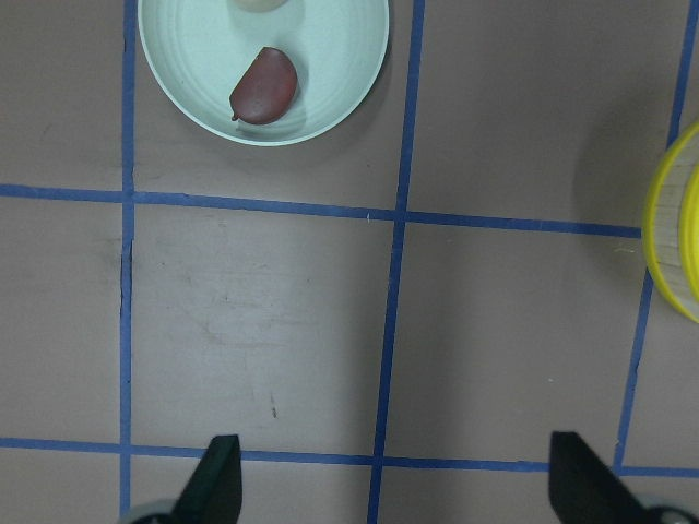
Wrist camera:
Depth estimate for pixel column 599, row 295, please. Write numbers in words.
forty-eight centimetres
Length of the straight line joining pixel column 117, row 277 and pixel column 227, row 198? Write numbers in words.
twelve centimetres
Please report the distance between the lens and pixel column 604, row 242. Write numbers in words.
forty-seven centimetres
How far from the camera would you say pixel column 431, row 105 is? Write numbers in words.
forty-five centimetres
